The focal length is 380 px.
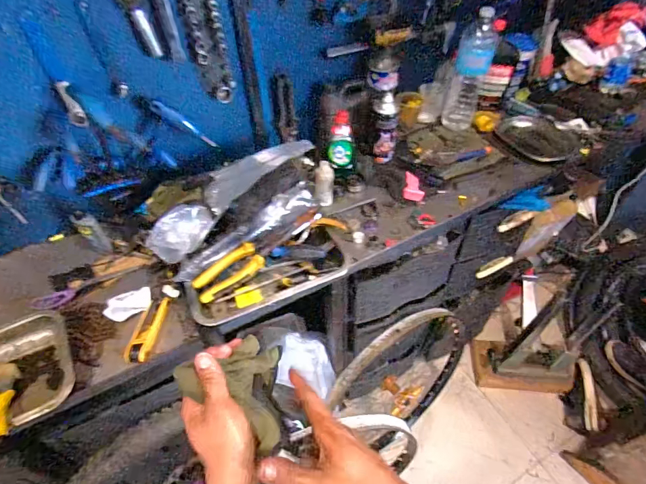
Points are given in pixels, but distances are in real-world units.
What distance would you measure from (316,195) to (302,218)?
0.169 m

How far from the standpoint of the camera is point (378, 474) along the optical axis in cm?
36.4

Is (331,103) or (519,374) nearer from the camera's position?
(331,103)

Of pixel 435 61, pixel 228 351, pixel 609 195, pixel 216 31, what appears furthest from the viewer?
pixel 609 195

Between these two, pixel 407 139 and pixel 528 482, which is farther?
pixel 528 482

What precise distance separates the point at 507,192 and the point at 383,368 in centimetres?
62.9

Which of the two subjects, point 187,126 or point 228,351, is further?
point 187,126

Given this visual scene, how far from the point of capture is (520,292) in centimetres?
151.6

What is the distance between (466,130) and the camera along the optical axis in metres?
1.098

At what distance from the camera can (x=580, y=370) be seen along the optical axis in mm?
1342

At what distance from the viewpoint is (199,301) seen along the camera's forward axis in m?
0.648

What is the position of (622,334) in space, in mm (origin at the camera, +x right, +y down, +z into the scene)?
(1120, 347, 1412)

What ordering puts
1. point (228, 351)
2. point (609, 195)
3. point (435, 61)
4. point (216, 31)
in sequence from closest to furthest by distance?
point (228, 351)
point (216, 31)
point (435, 61)
point (609, 195)

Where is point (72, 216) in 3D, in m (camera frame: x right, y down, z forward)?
(-0.510, -0.052, 0.773)

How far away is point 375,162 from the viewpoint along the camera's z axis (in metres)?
1.011

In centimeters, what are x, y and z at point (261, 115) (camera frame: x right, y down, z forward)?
(-14.8, -30.6, 91.3)

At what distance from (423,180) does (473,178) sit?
12.1 centimetres

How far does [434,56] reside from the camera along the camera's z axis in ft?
3.456

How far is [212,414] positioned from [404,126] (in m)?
0.929

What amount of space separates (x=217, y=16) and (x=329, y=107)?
0.333 metres

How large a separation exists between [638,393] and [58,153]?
1.906m

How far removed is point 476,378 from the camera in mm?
1422

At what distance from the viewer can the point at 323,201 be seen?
2.976 ft
